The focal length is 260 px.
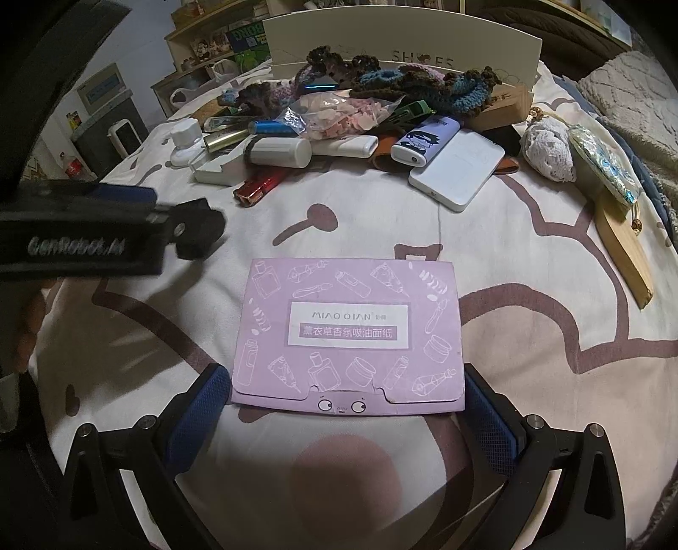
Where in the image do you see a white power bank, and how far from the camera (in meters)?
(458,169), 0.136 meters

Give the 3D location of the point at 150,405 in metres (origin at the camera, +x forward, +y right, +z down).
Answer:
(0.091, -0.091, 0.055)

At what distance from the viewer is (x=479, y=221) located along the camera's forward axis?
0.414 ft

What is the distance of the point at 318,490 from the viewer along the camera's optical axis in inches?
2.92

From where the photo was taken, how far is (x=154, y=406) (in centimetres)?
9.1

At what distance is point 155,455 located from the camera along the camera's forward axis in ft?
0.155

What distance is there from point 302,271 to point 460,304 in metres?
0.071

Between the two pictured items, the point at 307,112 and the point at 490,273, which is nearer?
the point at 490,273

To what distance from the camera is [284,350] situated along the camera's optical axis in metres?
0.101

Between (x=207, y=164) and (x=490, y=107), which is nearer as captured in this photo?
(x=490, y=107)

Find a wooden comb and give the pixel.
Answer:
(623, 246)

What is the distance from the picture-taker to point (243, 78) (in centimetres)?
32.3

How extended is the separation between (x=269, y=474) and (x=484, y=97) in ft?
0.820

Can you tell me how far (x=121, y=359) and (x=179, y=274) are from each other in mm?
61

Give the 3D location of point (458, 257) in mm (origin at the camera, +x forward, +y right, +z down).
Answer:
(117, 57, -16)

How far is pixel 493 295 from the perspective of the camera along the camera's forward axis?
10.6cm

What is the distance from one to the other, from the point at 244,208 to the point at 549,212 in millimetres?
198

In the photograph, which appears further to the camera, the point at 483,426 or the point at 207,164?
the point at 207,164

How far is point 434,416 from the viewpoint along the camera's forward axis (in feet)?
0.278
